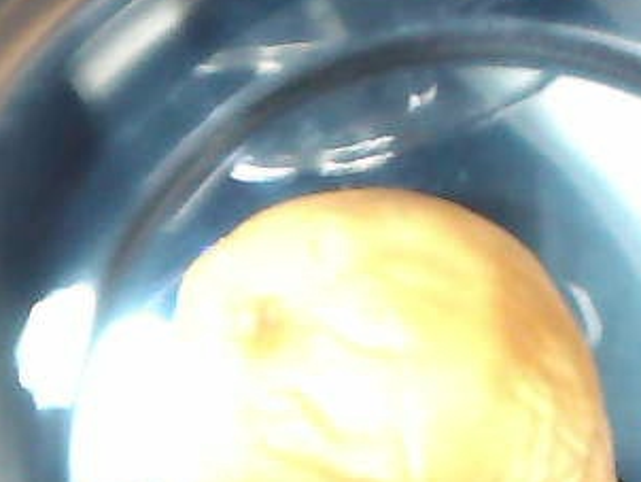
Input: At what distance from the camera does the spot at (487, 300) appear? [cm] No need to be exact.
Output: 10 cm
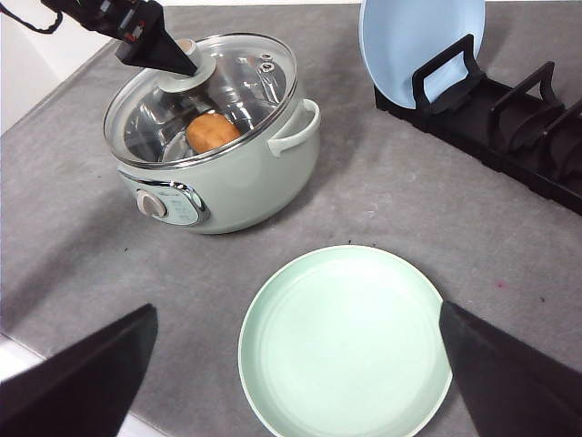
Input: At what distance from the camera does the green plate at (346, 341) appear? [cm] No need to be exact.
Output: 40 cm
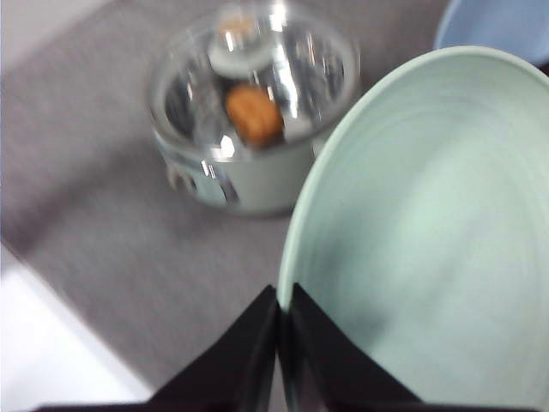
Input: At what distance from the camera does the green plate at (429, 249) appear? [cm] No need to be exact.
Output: 17 cm
